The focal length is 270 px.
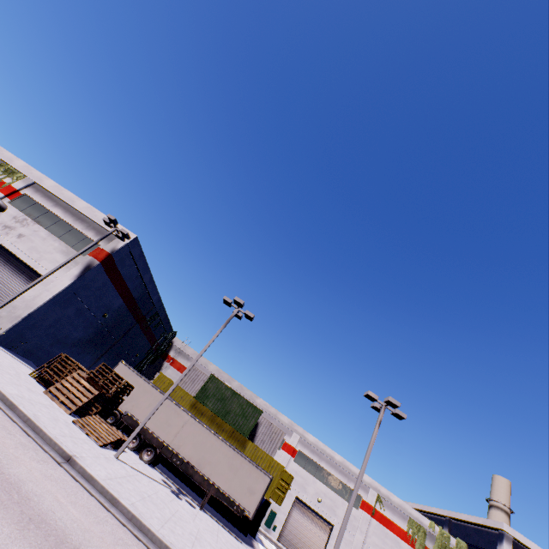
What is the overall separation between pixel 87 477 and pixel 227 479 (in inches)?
547

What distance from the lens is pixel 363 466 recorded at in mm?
14312

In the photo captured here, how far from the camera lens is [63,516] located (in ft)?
21.3

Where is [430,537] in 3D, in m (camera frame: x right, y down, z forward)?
(18.14, 30.64, 31.98)

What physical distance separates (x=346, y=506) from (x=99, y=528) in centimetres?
3520

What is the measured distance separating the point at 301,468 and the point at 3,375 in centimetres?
3297

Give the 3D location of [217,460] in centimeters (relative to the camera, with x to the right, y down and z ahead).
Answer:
(-425, 1385, 2047)

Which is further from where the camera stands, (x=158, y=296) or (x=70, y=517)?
(x=158, y=296)

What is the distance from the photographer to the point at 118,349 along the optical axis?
96.6 feet

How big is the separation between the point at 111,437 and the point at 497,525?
4683cm

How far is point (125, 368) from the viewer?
2302cm

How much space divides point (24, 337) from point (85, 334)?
17.1ft

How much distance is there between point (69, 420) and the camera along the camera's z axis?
13102 millimetres

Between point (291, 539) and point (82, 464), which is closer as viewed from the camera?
point (82, 464)

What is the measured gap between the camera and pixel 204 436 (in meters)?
21.2

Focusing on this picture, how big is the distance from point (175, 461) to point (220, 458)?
4.10m

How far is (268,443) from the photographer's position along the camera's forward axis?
2753cm

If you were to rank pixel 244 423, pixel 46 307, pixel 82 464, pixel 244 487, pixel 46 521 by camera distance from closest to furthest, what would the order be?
pixel 46 521 → pixel 82 464 → pixel 46 307 → pixel 244 487 → pixel 244 423

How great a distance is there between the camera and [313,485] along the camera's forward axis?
3303 cm

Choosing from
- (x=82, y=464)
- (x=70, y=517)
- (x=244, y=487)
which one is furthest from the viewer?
(x=244, y=487)

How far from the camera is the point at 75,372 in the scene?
51.6 ft

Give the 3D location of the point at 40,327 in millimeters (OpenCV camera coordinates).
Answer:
(-16419, 3706, 19281)

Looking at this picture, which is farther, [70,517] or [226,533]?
[226,533]
